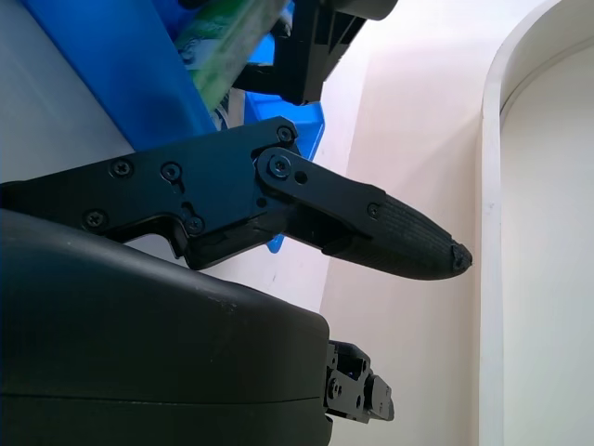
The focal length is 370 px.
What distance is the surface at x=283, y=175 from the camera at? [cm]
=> 9cm.
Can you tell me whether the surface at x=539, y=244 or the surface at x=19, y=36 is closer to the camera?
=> The surface at x=19, y=36.
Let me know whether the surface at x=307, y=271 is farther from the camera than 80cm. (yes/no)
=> No.
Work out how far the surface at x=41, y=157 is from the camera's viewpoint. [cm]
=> 17cm.
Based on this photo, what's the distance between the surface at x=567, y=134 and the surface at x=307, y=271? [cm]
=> 60cm.
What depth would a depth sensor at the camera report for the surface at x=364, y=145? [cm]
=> 81cm.
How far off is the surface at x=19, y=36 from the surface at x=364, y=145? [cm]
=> 70cm.
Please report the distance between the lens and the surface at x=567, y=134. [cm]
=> 70cm.
